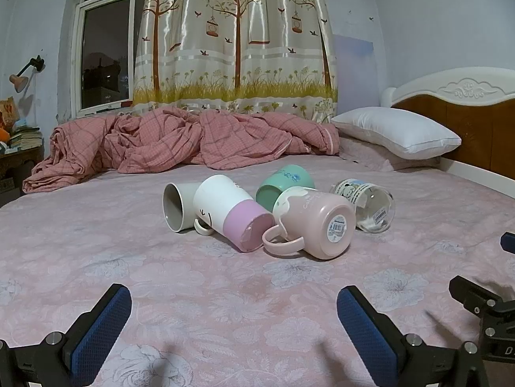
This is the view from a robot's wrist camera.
> If you counted objects on each side of the photo's vertical midline, which side's count, left or right, would leave out the white pillow seen at (412, 136)?
1: left
2: right
1
> Is the claim 'the white pillow seen at (412, 136) is not on the left side of the photo' correct?
1: yes
2: no
1
> Which side of the pink mug seen at (318, 221) needs a block so the white mug seen at (224, 205) can't slide sideways into it, right or left, from the camera's view?
1: left
2: right
1
> Sweeping across the image from its right edge, which of the white mug seen at (224, 205) or the pink mug seen at (318, 221) would the gripper draw level with first?
1: the pink mug
2: the white mug
1
